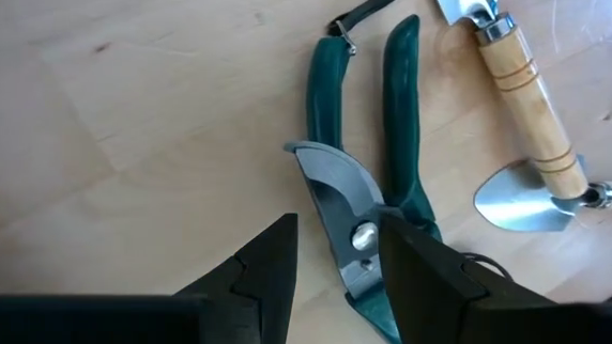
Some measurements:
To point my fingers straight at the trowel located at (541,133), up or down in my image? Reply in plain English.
From the wrist cam's viewpoint, getting the tool on the trowel located at (541,133) means going up.
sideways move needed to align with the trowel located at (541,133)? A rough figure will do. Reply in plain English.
The lateral shift required before the jaws line up with the trowel located at (541,133) is 11 centimetres to the right.
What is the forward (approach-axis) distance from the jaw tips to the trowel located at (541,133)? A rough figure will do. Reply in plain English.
The forward distance from the fingertips along the gripper's pointing direction to the trowel located at (541,133) is 7 centimetres.
